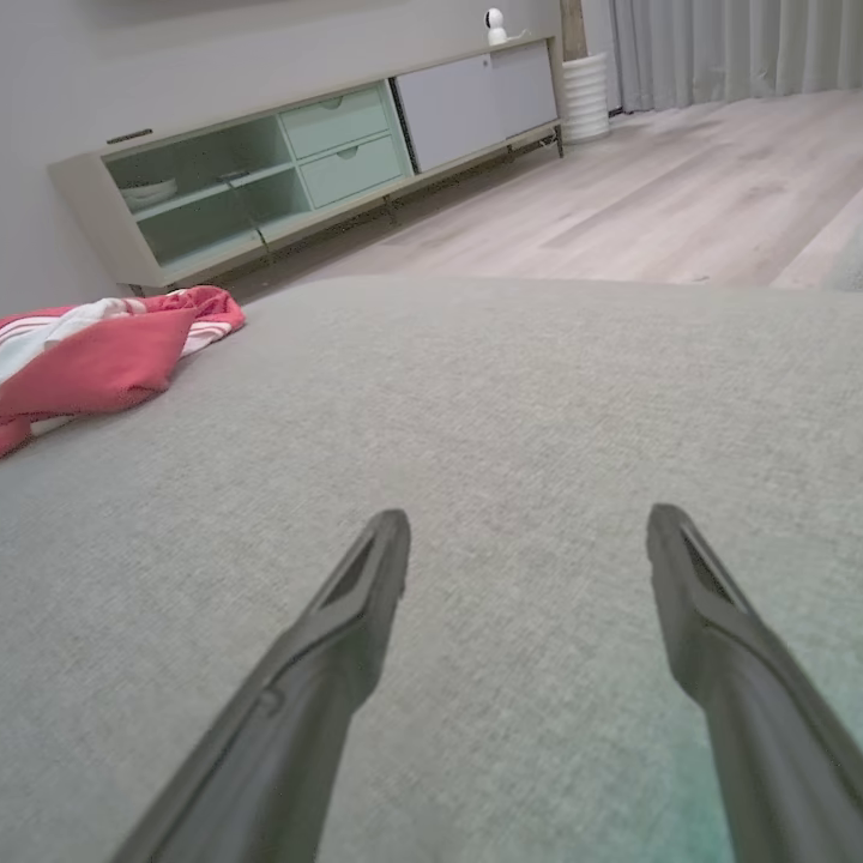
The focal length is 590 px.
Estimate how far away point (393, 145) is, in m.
2.081
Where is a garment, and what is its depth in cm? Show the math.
Pixel: (58, 363)
Opposite edges: (61, 308), (102, 412)
Apparent size = sqrt((102 - 61)^2 + (412 - 308)^2) = 112 px
Real size ≈ 6.2 cm
Distance from the camera = focal length * real size / apparent size = 590 * 6.2 / 112 = 32.7 cm
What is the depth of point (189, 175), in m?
1.747
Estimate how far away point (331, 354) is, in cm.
31.3
